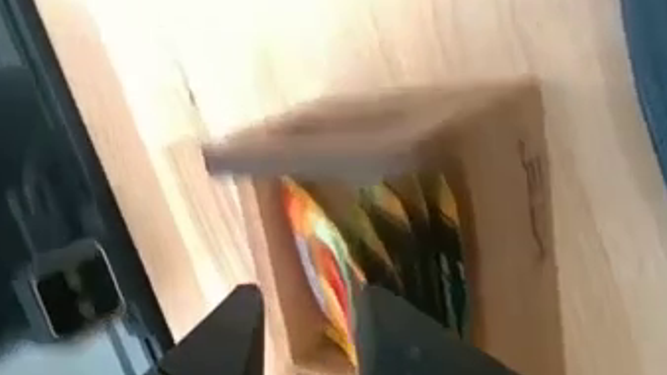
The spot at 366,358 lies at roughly 0.097 m from the camera.
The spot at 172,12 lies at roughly 0.260 m from the camera.
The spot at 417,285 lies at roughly 0.151 m from the camera.
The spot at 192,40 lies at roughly 0.258 m from the camera.
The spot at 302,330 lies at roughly 0.205 m from the camera.
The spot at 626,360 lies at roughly 0.195 m from the camera.
